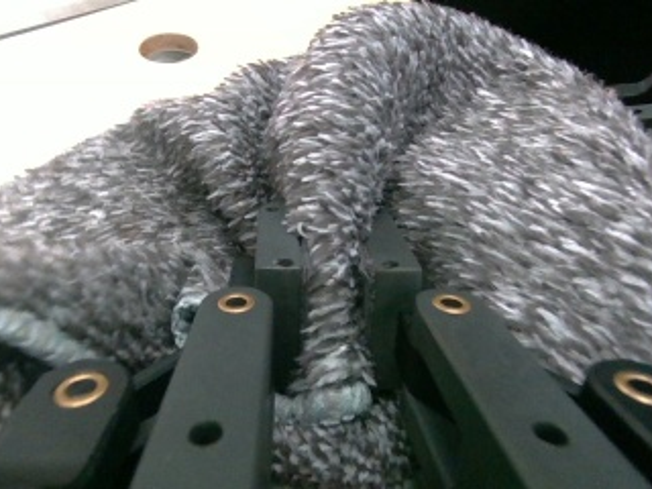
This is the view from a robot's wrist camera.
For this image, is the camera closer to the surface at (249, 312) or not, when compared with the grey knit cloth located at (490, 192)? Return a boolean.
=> true
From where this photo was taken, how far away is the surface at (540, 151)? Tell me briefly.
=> Roughly 11.9 cm from the viewpoint.
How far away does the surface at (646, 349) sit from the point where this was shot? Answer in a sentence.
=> Its depth is about 8.7 cm.
